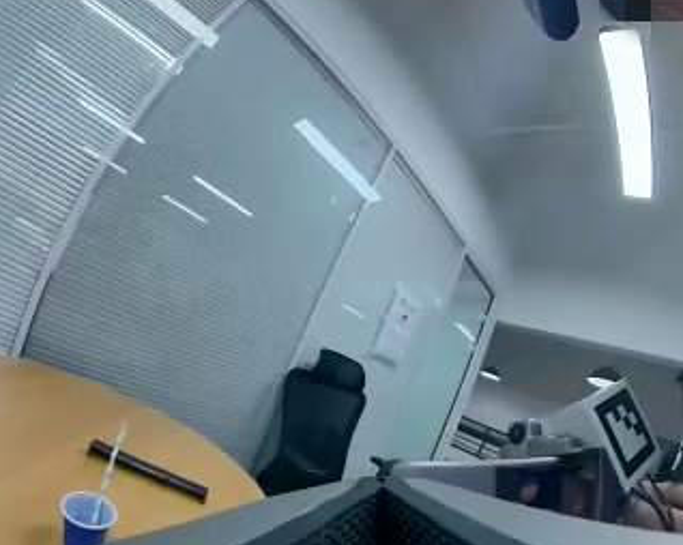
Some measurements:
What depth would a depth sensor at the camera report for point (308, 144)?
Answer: The depth of point (308, 144) is 1.54 meters.
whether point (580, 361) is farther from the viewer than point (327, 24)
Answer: Yes.
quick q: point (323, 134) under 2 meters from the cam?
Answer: Yes.
